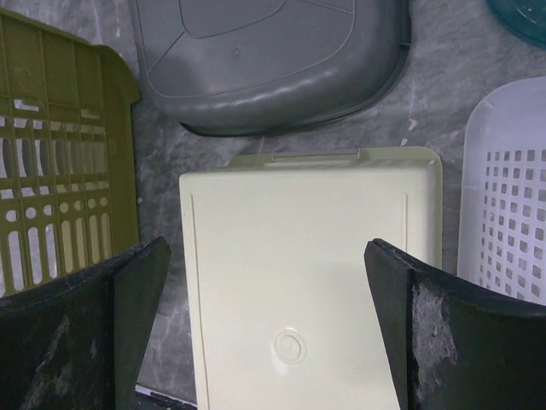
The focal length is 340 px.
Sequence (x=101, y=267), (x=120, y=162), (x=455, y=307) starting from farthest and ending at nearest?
1. (x=120, y=162)
2. (x=101, y=267)
3. (x=455, y=307)

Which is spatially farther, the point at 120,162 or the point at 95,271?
the point at 120,162

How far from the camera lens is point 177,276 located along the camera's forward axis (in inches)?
15.84

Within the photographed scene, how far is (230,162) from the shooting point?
35.2 centimetres

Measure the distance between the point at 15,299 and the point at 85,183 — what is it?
296 mm

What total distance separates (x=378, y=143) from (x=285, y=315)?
16.1cm

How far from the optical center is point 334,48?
235 mm

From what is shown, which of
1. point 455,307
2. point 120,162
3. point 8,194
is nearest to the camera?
point 455,307

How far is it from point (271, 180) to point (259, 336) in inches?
4.87

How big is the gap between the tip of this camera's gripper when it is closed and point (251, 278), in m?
0.119

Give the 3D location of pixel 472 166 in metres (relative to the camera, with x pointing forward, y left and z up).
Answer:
(0.258, -0.150, 0.028)

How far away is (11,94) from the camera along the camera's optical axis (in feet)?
0.879

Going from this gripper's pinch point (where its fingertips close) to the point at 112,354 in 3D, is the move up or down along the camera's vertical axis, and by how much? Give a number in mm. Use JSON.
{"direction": "down", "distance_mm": 27}

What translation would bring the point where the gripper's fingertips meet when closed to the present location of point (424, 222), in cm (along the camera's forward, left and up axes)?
(5.6, -9.2, 0.5)

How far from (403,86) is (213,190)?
17.6 centimetres

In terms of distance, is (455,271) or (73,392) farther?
(455,271)

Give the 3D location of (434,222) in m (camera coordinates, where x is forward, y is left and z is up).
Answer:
(0.209, -0.097, -0.012)

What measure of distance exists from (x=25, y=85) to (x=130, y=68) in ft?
0.421

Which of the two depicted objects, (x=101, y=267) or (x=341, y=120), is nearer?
(x=101, y=267)

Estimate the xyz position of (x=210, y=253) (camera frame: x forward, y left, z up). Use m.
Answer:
(0.274, 0.056, -0.041)

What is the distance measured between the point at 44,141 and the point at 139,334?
0.848ft

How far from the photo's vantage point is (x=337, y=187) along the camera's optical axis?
22.3cm

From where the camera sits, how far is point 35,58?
286 mm

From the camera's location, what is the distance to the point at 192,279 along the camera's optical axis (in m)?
0.285

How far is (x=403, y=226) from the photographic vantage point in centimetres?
20.9

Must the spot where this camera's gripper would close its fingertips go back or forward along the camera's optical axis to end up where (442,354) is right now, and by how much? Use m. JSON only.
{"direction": "back", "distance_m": 0.066}

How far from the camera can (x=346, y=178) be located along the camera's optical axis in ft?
0.720
